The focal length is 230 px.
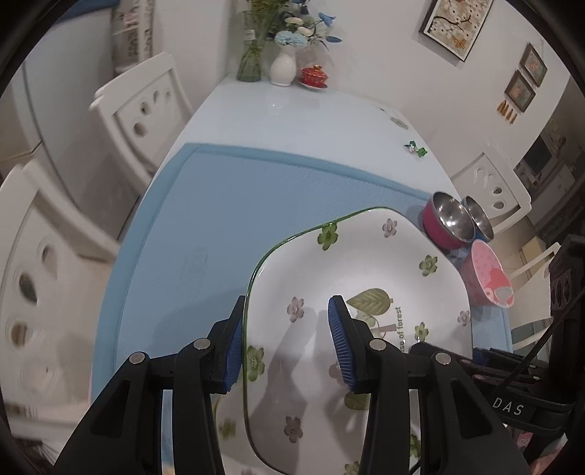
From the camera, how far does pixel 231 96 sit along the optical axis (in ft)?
1.763

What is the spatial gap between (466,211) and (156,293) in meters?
0.544

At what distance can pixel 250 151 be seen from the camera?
0.381 metres

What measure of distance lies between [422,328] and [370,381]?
12.1cm

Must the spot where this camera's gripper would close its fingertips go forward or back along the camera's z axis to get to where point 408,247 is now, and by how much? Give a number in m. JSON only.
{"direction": "forward", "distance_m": 0.021}

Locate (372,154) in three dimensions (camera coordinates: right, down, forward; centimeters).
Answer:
(20.2, -22.0, 49.3)

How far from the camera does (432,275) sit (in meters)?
0.156

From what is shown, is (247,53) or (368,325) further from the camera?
(247,53)

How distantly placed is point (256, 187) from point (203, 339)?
0.285 m

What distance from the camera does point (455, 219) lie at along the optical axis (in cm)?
36.2

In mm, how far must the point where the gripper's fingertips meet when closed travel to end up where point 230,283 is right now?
137

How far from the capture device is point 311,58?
2.073ft

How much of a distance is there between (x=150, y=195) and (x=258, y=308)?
0.290m

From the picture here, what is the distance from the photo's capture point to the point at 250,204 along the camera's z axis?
0.315m

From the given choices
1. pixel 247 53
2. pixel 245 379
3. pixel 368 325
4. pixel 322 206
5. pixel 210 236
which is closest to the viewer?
pixel 245 379

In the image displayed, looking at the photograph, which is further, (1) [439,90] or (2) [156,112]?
(1) [439,90]

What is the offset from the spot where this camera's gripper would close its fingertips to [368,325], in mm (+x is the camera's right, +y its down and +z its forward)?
(53, 20, 6)

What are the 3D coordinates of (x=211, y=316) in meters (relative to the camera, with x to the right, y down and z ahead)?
(-0.086, 0.080, 0.225)

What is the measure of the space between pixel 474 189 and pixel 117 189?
1679 millimetres

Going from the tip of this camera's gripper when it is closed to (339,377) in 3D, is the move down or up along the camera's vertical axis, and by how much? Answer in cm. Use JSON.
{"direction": "down", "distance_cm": 4.5}

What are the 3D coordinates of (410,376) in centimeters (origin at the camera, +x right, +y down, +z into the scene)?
(4.3, 4.8, 6.2)

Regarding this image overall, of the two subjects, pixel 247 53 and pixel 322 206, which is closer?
pixel 322 206

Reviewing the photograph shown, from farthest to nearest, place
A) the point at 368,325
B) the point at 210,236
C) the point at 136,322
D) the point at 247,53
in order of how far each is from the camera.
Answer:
1. the point at 247,53
2. the point at 210,236
3. the point at 136,322
4. the point at 368,325

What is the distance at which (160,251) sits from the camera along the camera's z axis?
248mm

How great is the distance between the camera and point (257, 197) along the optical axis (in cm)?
32.3

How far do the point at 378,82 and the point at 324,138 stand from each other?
1.810 feet

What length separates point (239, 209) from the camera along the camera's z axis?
0.305m
